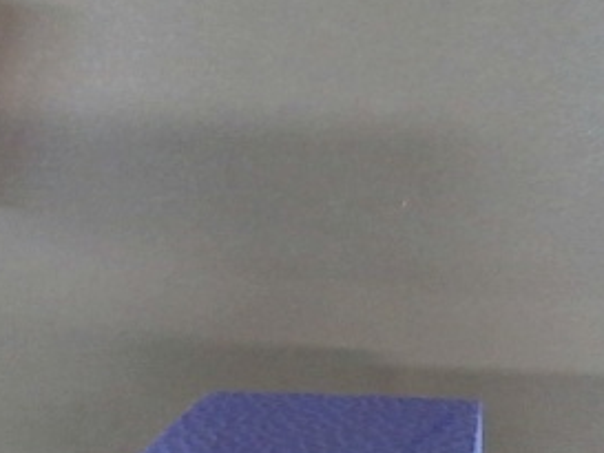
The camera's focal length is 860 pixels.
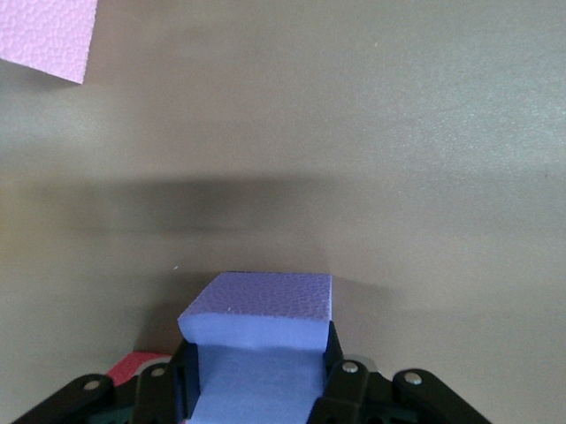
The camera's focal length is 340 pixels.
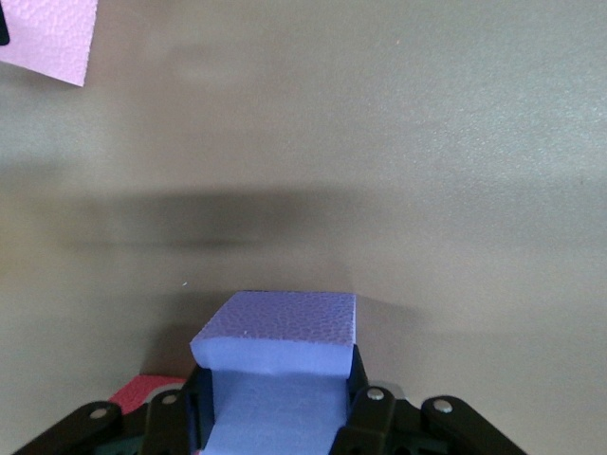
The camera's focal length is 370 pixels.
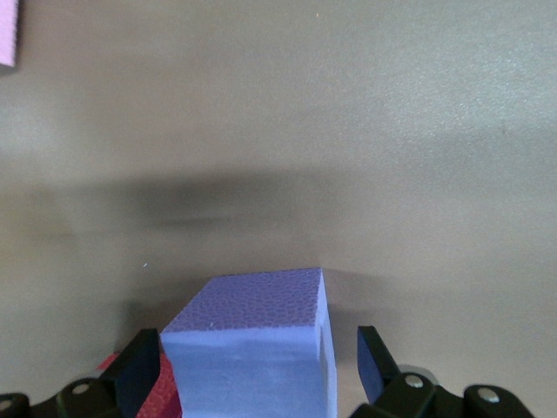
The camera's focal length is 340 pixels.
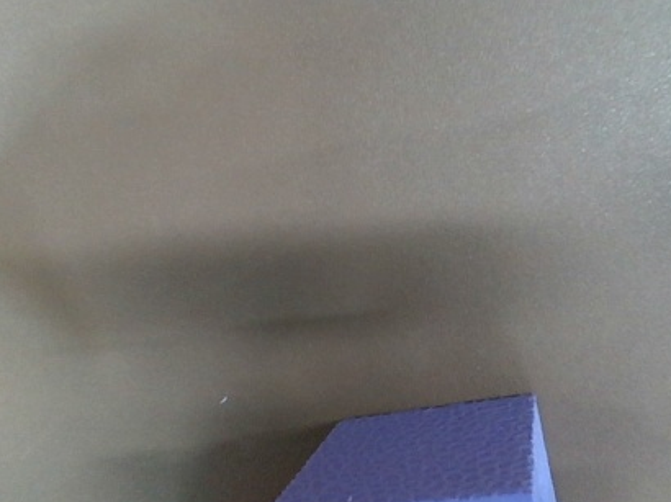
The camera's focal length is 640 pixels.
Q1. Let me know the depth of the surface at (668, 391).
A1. 16.5 cm

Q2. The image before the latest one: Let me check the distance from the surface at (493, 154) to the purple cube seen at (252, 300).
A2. 12.7 cm

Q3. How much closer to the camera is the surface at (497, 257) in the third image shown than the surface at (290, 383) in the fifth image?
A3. 3.1 cm

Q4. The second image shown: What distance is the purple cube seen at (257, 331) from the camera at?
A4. 13.1 cm

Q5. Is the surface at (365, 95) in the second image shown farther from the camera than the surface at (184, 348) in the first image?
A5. no

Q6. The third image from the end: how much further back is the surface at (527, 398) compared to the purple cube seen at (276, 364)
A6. 4.2 cm

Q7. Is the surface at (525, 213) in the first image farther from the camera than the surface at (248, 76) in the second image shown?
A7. yes

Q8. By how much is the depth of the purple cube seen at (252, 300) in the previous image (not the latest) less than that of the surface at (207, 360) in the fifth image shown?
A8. 5.9 cm

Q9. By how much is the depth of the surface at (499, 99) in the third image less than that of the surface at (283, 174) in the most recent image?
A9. 3.4 cm

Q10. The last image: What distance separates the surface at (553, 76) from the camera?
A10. 16.6 cm

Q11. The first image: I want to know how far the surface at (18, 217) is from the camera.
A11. 25.7 cm

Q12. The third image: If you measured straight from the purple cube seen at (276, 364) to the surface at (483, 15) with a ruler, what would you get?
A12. 16.4 cm

